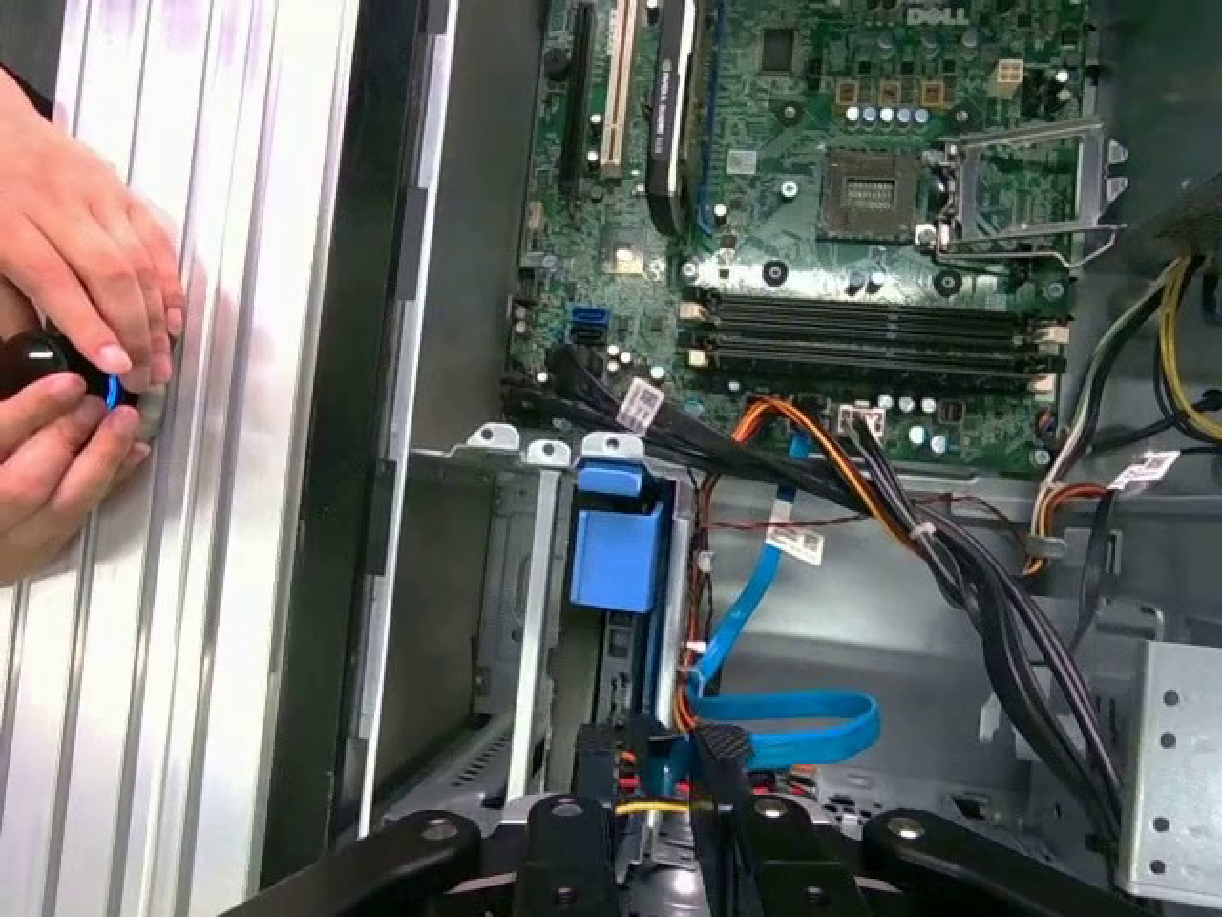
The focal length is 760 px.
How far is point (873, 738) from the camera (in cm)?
19.9
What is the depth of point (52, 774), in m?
0.412
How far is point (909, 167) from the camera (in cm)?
33.5
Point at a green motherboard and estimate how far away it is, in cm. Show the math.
Pixel: (808, 277)
Edge pixels: (530, 175), (1080, 241)
Size in pixels = √((1080 − 530)² + (241 − 175)²) = 554 px
True size ≈ 24.4 cm
Distance from the camera = focal length × true size ÷ size in pixels = 760 × 24.4 ÷ 554 = 33.5 cm
